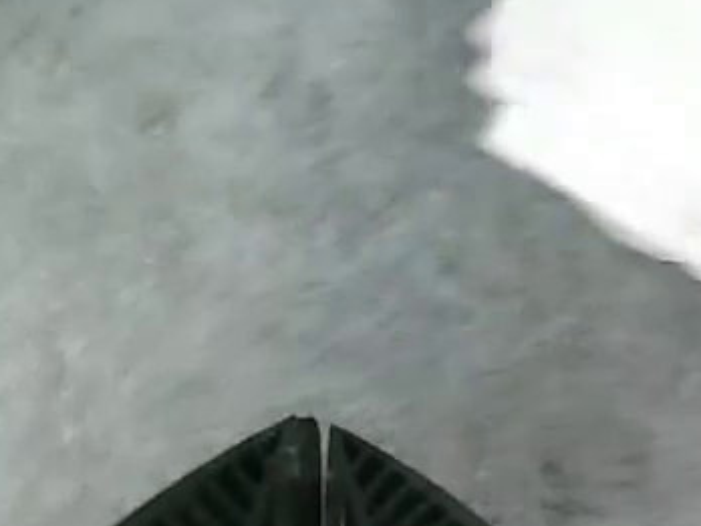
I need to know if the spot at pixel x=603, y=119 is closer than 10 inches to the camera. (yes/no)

yes

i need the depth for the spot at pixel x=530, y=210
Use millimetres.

210 millimetres

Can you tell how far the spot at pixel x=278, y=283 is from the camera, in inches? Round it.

9 inches

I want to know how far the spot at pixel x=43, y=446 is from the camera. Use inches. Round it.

10 inches

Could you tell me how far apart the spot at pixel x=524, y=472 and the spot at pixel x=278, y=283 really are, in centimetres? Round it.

8 centimetres

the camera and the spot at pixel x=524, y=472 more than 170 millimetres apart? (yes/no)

yes

